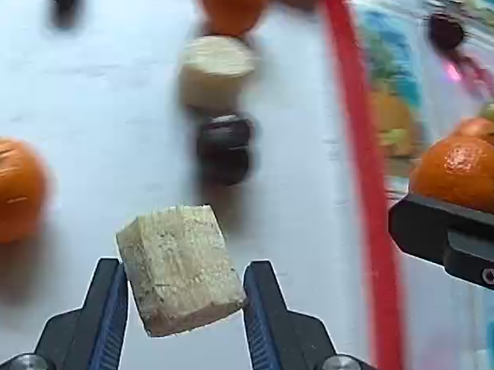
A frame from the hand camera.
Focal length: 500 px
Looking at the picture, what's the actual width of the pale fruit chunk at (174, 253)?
Roughly 0.9 inches

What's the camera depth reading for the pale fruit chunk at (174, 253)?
Roughly 4.4 inches

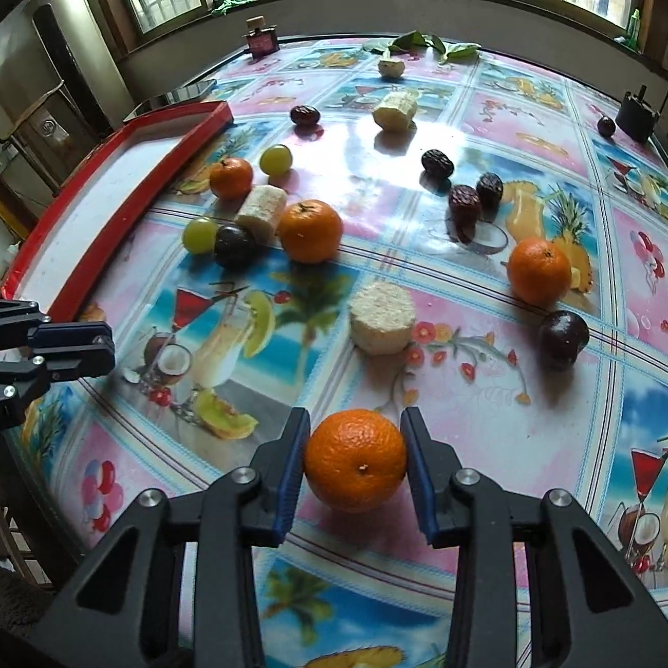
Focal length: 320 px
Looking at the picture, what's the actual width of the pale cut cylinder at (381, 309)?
Roughly 1.1 inches

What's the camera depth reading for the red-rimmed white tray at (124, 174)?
Roughly 10.2 inches

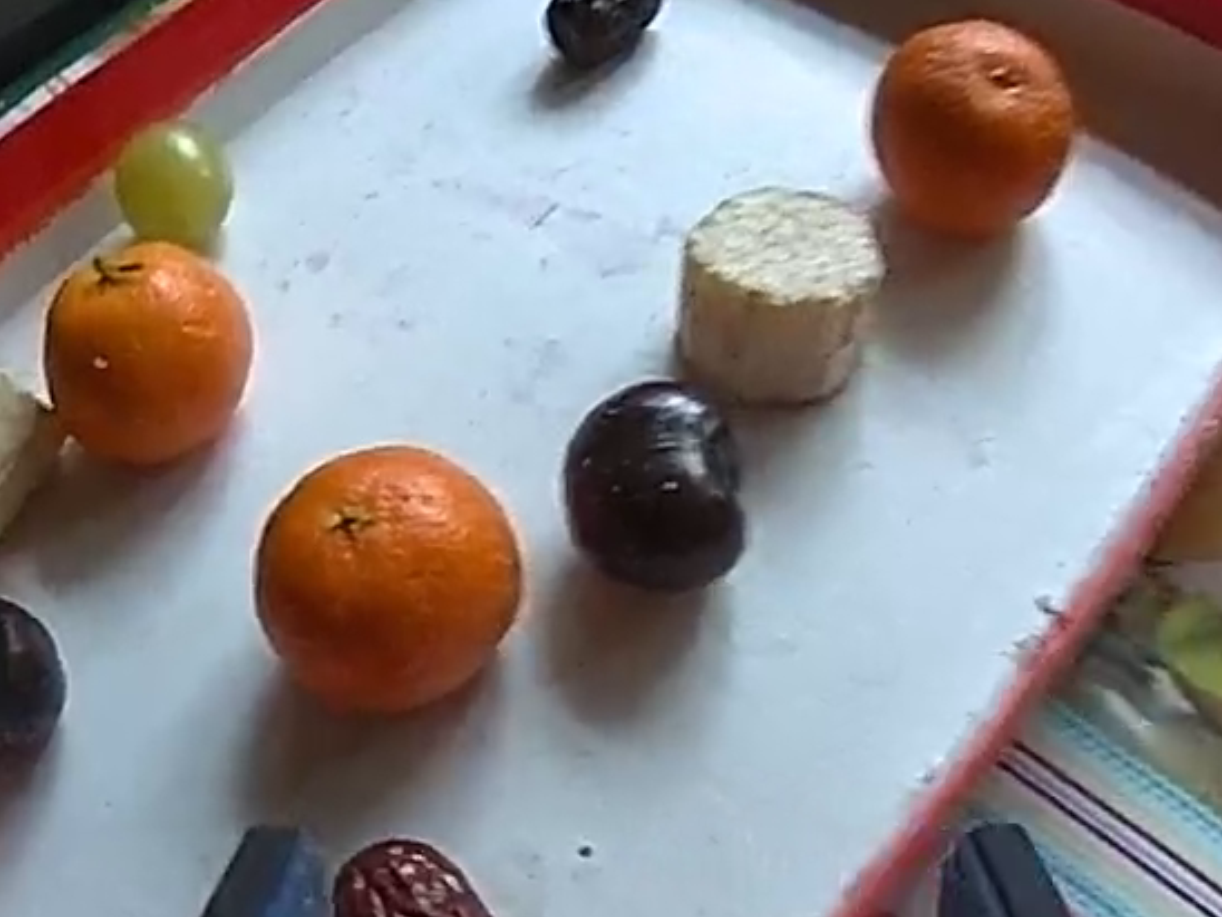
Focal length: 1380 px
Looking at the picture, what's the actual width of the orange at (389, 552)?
Roughly 1.4 inches

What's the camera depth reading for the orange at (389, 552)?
Roughly 6.8 inches

